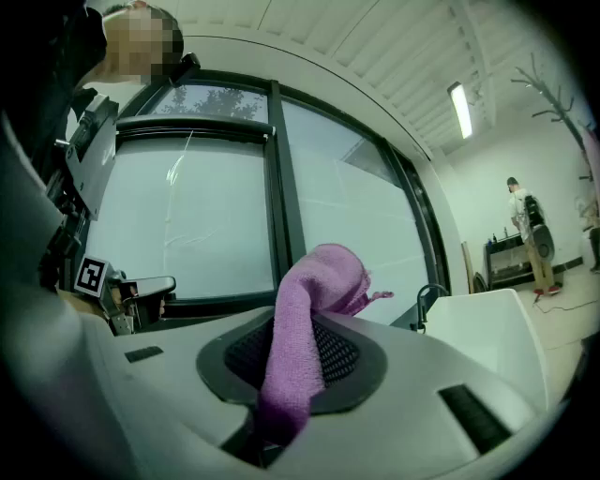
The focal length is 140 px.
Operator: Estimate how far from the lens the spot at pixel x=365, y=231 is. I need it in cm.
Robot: 71.9 cm
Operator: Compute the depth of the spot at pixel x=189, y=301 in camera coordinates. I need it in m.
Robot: 0.373 m
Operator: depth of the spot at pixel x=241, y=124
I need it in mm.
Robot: 523 mm
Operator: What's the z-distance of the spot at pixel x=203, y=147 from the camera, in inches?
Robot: 20.6 in
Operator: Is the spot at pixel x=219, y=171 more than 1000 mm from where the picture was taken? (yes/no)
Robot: No
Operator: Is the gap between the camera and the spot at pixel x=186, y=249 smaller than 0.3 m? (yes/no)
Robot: No
